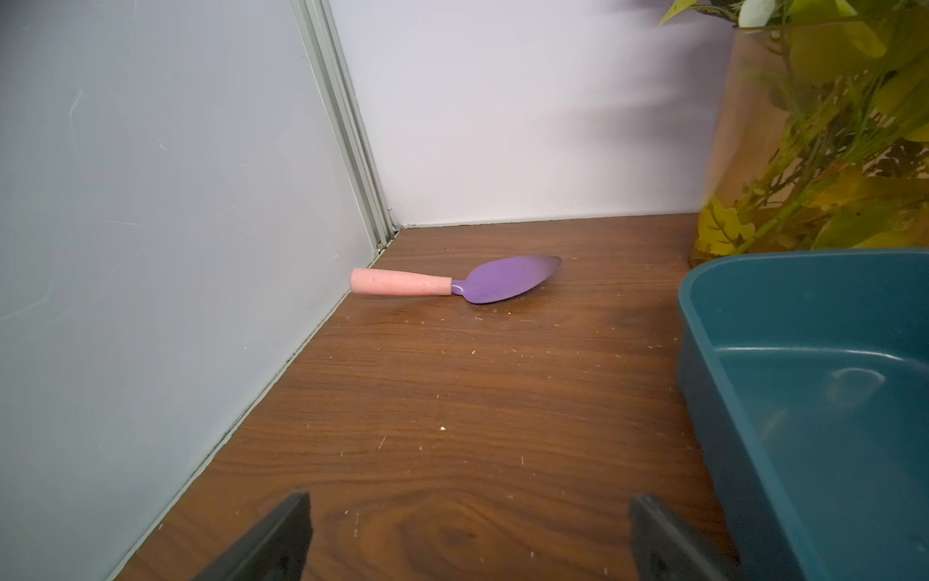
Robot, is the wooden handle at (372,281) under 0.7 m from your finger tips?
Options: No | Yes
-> Yes
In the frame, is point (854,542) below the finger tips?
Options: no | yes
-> yes
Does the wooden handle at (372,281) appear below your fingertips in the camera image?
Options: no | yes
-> no
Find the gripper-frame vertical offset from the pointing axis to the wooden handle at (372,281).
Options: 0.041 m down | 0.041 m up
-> 0.041 m down
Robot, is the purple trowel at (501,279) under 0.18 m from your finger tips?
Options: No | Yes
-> No
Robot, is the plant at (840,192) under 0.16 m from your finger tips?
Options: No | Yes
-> No
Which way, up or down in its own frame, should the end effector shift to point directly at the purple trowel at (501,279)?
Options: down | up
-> down
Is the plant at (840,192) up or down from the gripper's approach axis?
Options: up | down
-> up
